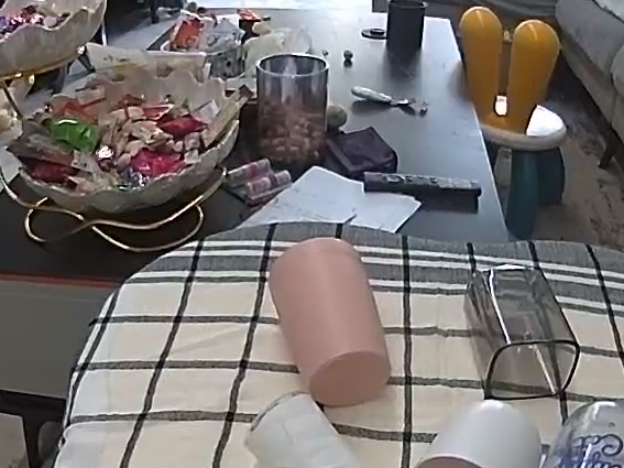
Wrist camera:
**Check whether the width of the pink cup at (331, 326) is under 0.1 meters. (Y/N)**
Y

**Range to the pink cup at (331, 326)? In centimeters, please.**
44.4 centimeters

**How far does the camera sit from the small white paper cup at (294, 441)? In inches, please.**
15.3 inches

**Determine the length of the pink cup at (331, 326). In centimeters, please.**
12.1 centimeters

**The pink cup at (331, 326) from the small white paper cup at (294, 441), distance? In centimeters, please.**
9.0 centimeters

